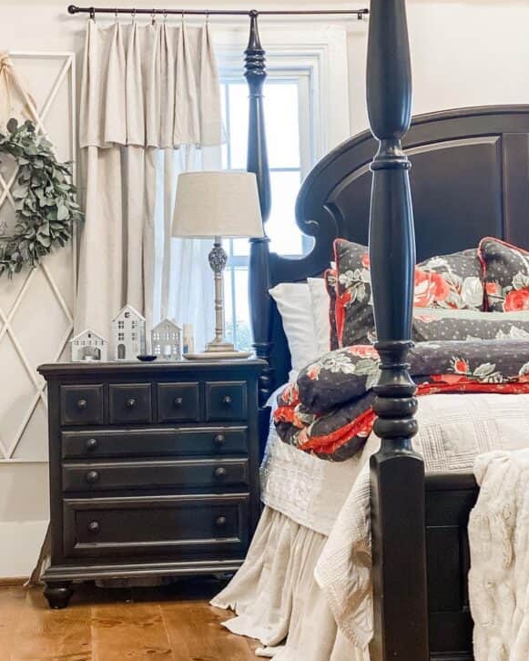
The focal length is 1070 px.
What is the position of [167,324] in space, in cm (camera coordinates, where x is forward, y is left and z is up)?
(403, 36, 2)

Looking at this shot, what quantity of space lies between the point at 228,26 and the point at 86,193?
36.3 inches

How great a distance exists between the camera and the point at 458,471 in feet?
7.81

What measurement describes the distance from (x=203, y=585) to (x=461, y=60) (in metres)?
2.42

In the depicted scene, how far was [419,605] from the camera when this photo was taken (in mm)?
2257

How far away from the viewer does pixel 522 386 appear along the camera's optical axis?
8.62 feet

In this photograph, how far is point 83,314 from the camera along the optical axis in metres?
4.20

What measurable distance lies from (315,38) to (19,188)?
1.37m

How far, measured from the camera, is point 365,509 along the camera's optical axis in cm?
240

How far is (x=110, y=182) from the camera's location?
4.30 m

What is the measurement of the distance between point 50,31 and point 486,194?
189 cm

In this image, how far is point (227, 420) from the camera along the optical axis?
3.83 m

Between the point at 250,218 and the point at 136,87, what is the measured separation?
81 centimetres

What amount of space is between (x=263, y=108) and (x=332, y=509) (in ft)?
6.54

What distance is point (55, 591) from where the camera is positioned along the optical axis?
369 cm

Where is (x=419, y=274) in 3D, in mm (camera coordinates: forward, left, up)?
(3811, -550, 199)

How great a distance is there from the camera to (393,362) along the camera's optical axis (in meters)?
2.35

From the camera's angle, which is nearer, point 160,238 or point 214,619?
point 214,619

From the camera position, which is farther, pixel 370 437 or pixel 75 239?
pixel 75 239

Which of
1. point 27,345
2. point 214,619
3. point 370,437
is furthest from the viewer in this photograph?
point 27,345

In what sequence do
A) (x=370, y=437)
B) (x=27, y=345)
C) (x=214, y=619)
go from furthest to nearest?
(x=27, y=345), (x=214, y=619), (x=370, y=437)

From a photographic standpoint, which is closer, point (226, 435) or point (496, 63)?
point (226, 435)

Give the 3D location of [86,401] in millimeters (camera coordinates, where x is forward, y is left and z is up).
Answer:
(3766, 630, -252)
